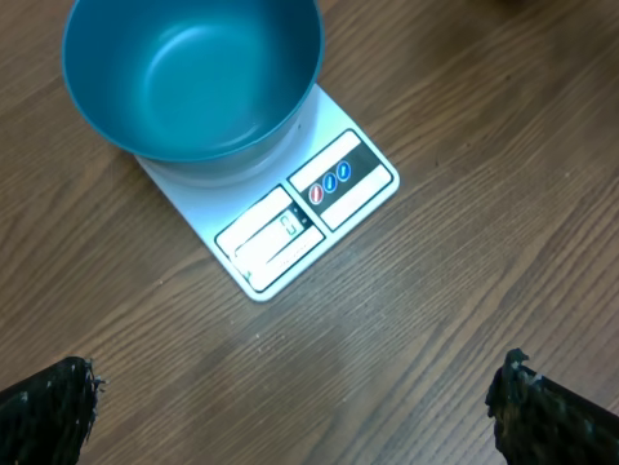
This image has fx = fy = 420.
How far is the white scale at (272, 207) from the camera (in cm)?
33.8
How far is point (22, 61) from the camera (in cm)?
38.6
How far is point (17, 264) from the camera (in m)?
0.34
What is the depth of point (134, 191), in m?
0.35
